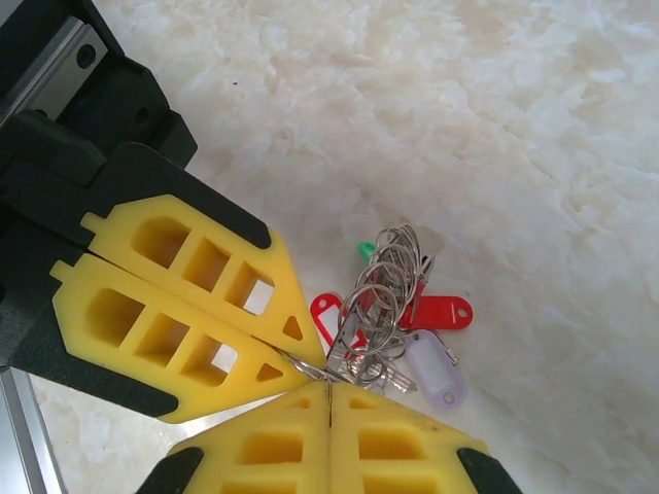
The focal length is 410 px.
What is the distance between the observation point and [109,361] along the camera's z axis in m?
0.088

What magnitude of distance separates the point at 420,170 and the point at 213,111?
7.85 inches

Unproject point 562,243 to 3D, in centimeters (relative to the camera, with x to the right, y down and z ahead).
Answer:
(15.2, -0.5, 26.3)

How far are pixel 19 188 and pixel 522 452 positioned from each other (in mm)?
249

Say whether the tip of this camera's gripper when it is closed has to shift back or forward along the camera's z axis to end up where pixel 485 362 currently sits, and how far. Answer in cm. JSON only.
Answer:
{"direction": "forward", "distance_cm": 14.7}

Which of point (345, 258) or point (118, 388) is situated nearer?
point (118, 388)

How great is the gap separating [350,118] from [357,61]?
0.224 ft

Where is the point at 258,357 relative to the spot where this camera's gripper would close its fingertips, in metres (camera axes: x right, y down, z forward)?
(-0.018, -0.009, 0.006)

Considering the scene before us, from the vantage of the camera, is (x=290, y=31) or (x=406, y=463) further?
(x=290, y=31)

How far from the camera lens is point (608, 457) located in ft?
0.691

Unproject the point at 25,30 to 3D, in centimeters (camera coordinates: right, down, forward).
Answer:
(-7.0, -5.1, 9.2)

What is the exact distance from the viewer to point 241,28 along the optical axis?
1.370 feet

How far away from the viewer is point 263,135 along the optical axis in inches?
13.71

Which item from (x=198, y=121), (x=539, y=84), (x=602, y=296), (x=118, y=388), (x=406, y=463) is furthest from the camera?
(x=198, y=121)

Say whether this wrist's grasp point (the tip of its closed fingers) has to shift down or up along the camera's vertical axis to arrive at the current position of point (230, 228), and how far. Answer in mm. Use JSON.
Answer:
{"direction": "up", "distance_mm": 41}

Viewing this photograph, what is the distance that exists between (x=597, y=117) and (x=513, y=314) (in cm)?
17.0

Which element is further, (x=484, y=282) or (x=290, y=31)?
(x=290, y=31)

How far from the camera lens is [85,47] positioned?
102 mm

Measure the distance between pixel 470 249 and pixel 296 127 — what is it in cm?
17.8

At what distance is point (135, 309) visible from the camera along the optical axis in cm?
9.6

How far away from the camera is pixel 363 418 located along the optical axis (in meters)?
0.073

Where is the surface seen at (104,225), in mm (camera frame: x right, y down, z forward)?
(-48, -5, 86)

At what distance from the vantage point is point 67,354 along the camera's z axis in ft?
0.280

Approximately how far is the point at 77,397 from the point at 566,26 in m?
0.480

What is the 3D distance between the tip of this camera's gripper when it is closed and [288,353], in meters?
0.017

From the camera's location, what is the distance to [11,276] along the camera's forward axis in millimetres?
82

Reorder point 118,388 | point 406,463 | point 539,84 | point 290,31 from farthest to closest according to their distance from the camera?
1. point 290,31
2. point 539,84
3. point 118,388
4. point 406,463
